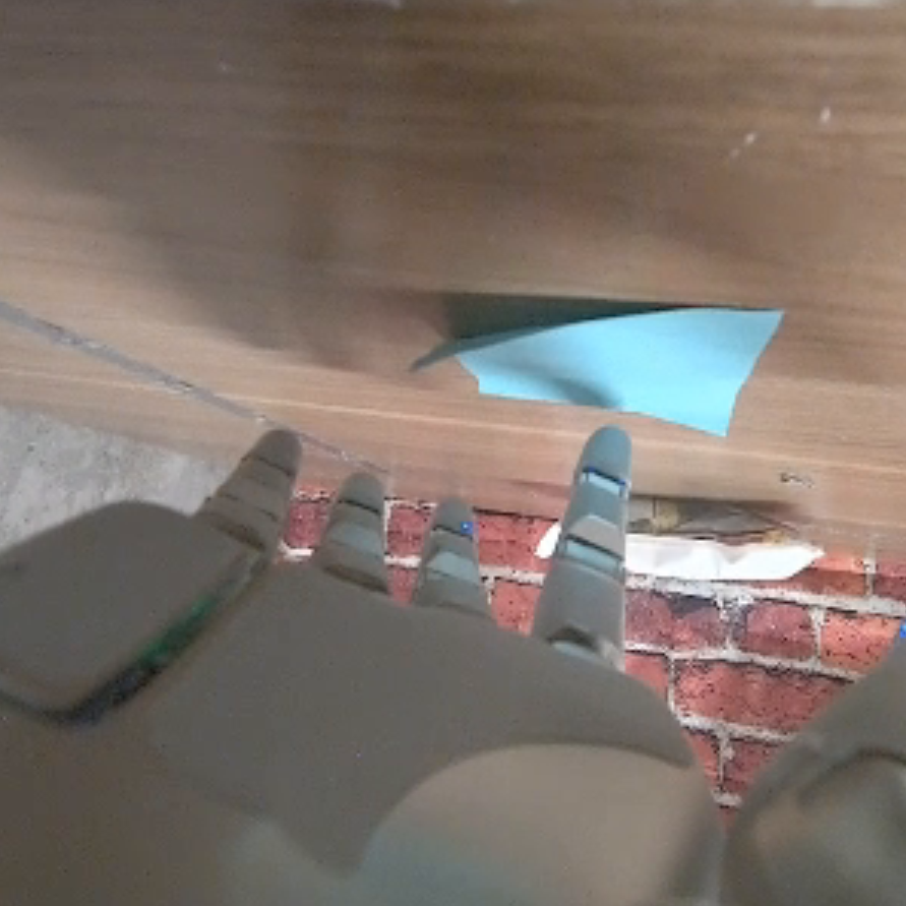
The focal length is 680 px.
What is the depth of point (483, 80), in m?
0.076
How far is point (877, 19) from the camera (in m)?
0.061
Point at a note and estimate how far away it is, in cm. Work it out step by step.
Position in the image: (623, 361)
Endpoints: (423, 357), (749, 373)
Size in pixels = √((749 − 423)² + (373 − 357)²) = 326 px
Physical size ≈ 8.3 cm
Distance from the camera = focal length × physical size / size in pixels = 680 × 8.3 / 326 = 17.3 cm
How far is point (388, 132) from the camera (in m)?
0.088
